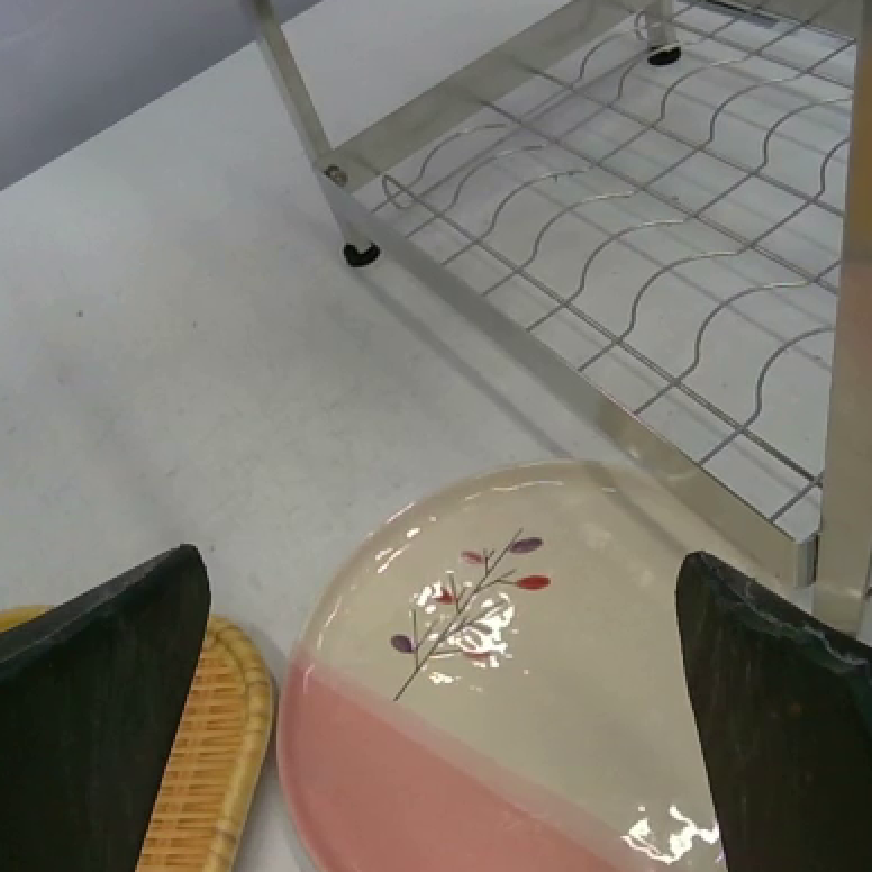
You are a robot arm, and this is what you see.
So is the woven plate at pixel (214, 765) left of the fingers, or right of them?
left
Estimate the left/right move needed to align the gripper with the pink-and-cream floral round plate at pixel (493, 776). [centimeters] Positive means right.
+1.2
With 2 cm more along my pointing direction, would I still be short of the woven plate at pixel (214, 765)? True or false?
True
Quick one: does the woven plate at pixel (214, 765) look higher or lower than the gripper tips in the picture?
Lower
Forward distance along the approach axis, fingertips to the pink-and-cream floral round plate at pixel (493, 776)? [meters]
0.040
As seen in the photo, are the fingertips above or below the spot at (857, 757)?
Above
